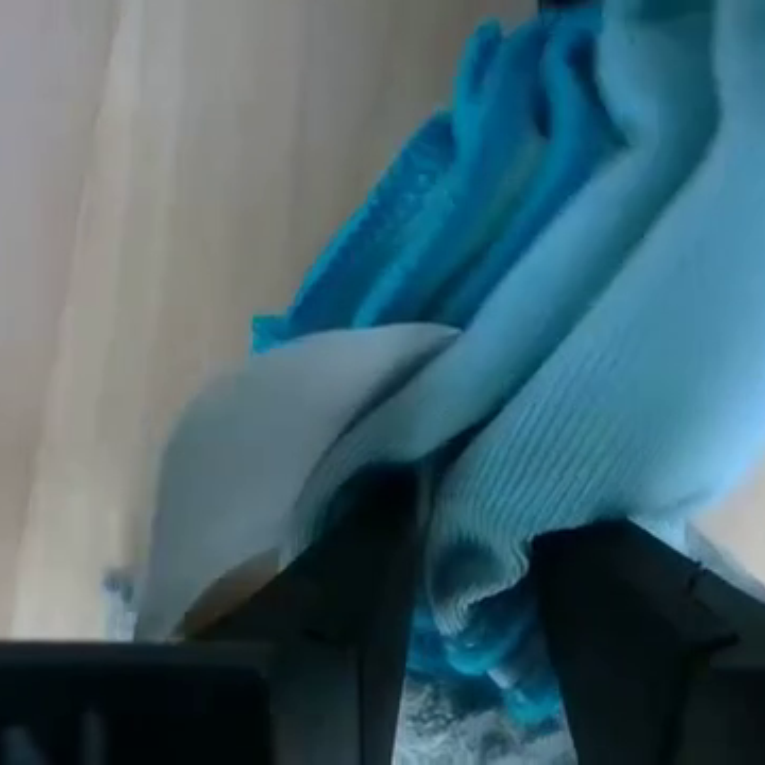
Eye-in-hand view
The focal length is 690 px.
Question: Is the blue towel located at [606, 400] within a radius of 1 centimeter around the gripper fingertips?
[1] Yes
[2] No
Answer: 2

